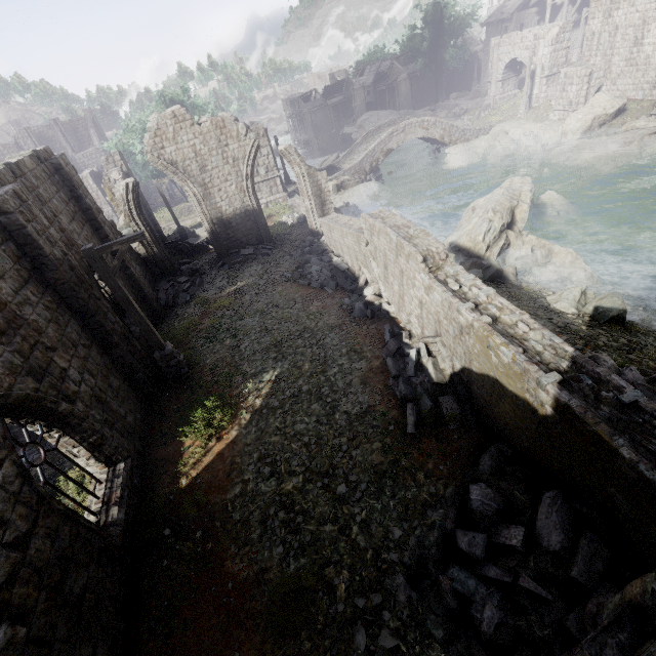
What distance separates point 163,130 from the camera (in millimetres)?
15445

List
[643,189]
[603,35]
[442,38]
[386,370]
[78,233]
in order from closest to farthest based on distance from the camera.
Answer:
[386,370]
[78,233]
[643,189]
[603,35]
[442,38]

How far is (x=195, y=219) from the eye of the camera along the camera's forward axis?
1214 inches

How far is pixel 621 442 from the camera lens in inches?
148

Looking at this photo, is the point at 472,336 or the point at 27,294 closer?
the point at 472,336

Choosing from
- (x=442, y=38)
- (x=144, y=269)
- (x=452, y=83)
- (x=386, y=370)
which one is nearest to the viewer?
(x=386, y=370)

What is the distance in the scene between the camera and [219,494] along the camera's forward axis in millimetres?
7176

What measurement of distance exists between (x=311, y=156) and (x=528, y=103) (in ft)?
135

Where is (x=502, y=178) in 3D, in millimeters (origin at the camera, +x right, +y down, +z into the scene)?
(14519, -12390, 27250)

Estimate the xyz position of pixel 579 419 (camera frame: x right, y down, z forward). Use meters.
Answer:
(3.15, 1.15, 4.10)

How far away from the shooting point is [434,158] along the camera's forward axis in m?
36.5

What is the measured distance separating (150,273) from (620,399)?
19.4m

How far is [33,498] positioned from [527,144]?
38927mm

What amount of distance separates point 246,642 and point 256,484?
2559 mm

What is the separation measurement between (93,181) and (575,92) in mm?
45441

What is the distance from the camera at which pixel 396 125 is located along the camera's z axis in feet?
114

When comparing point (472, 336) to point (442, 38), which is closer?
point (472, 336)

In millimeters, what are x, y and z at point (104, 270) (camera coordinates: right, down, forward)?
(-5916, -1530, 8664)

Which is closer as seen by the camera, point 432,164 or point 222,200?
point 222,200

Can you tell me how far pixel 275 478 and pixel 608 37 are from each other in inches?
1647

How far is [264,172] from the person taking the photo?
90.7 feet

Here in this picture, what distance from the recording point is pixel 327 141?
7312 cm

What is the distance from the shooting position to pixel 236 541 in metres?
6.21
